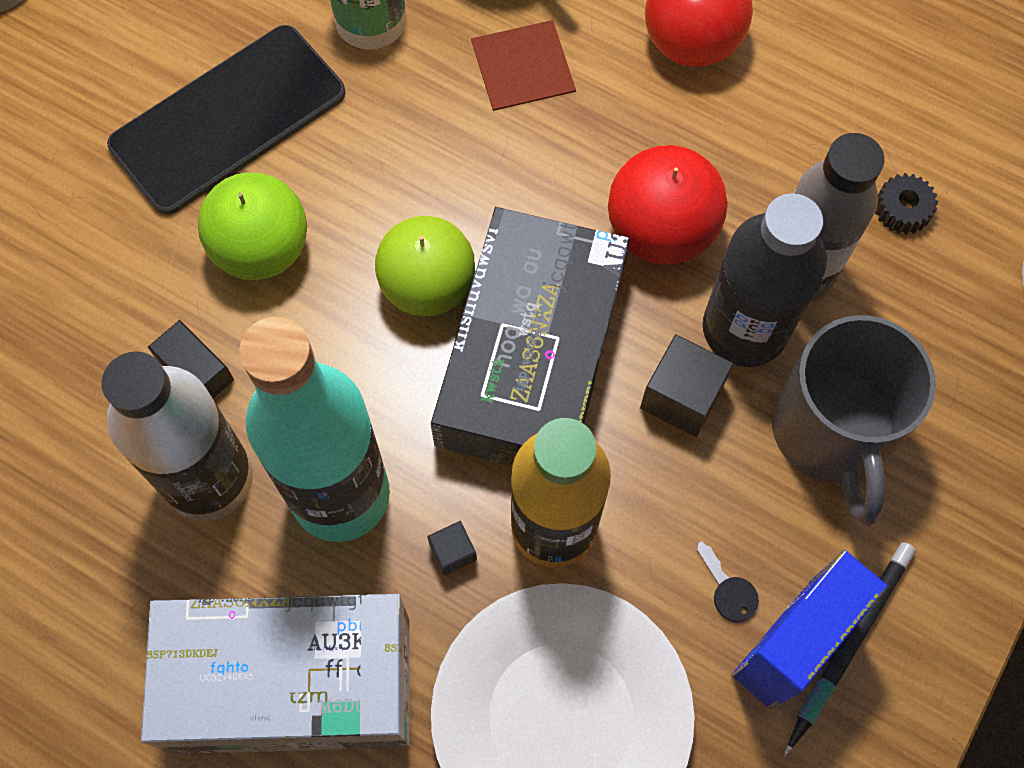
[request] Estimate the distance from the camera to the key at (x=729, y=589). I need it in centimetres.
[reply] I'd say 74.8 cm.
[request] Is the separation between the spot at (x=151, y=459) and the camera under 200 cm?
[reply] yes
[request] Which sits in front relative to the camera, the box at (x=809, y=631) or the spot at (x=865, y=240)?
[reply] The box at (x=809, y=631), it seems.
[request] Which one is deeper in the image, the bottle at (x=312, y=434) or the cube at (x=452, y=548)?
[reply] I'd go with the cube.
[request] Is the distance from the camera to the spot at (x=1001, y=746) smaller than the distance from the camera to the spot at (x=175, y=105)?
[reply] no
